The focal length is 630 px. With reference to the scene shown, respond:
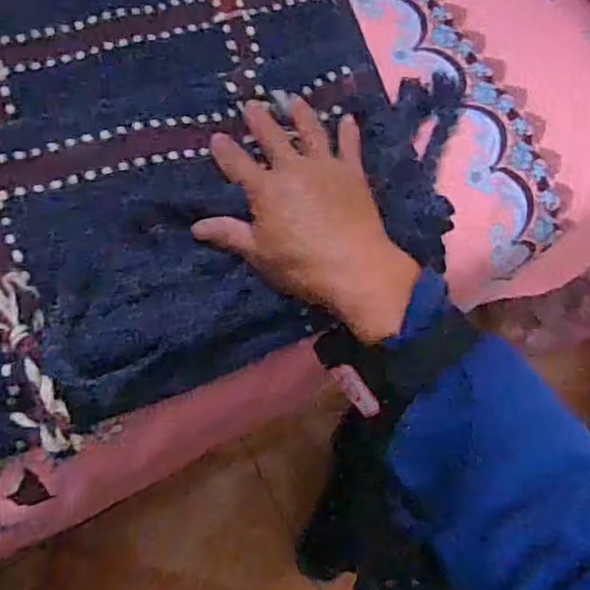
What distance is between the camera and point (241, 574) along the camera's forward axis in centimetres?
85.1

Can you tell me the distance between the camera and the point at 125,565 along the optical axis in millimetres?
840

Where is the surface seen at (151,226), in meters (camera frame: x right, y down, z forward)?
(-0.093, -0.047, 0.414)

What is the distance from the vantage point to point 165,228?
414mm

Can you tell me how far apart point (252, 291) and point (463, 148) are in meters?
0.20

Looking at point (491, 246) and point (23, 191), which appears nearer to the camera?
point (23, 191)

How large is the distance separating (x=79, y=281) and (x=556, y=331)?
0.67 metres

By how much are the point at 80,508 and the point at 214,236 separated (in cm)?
21.6

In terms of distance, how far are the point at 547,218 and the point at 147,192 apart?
0.30 metres

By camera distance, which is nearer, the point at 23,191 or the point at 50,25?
the point at 23,191

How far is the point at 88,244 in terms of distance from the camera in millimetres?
409

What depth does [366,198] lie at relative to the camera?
40.6 cm

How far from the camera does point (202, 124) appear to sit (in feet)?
1.44

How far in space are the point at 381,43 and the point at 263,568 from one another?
66.4 centimetres

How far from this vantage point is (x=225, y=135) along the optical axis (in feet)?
1.44

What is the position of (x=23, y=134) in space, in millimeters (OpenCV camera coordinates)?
(-182, -111, 422)

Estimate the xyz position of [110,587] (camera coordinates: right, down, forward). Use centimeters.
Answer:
(-22.2, 34.7, 82.3)

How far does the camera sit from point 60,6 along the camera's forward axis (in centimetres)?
46.4

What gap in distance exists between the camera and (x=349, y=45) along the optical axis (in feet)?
1.55

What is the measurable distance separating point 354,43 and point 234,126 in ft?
0.41
